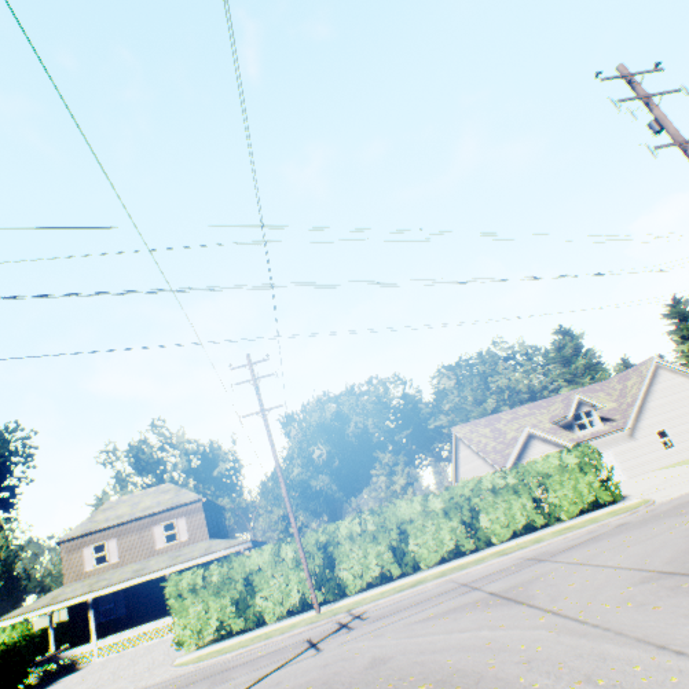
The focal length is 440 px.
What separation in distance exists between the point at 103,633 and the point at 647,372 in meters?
44.2

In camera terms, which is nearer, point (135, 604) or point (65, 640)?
point (135, 604)

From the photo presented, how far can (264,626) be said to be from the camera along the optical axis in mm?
18202

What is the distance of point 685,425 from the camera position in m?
35.4

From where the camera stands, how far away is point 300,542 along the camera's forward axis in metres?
18.5

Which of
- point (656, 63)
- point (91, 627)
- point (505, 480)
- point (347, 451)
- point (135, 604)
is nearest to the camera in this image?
point (656, 63)

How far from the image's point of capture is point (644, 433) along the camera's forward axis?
34770 millimetres

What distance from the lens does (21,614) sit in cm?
2476

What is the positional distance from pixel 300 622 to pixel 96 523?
21730 mm

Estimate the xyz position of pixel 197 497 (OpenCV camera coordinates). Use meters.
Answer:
(-11.12, 11.60, 31.56)

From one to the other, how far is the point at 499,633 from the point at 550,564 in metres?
5.88

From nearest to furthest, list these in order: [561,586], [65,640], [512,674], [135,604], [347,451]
[512,674] < [561,586] < [135,604] < [65,640] < [347,451]

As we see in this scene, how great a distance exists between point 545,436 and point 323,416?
3940 centimetres

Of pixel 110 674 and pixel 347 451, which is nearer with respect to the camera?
pixel 110 674

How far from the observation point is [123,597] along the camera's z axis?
28352 mm

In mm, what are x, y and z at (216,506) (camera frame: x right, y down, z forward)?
(-11355, 14455, 37098)

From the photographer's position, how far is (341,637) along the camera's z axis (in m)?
12.8

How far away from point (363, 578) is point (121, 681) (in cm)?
1070

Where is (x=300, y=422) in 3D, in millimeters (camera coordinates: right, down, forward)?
(-7101, 12537, 67182)

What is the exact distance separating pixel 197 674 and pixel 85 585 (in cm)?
1904

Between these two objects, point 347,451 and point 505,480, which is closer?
point 505,480

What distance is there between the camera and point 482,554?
19.3 metres

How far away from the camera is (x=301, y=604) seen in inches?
789
